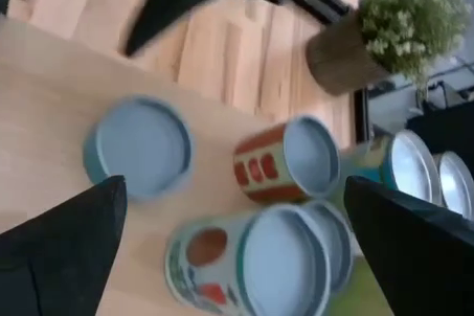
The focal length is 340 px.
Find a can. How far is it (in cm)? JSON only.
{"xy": [247, 262], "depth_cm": 16.9}
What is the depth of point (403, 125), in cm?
293.3
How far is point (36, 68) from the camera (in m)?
0.214
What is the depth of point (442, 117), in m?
2.816
